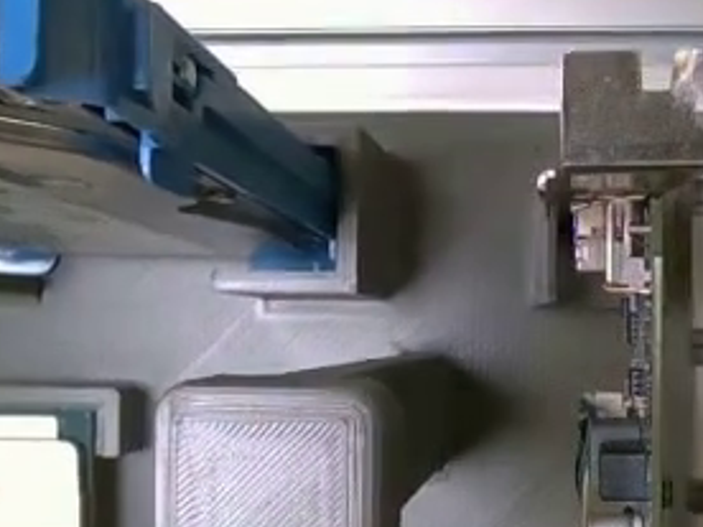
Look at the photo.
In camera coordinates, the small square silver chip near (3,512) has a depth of 26.2 centimeters.
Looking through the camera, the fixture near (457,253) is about 26.1 centimeters away.
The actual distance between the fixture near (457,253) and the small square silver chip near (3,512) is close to 13.0 centimeters.
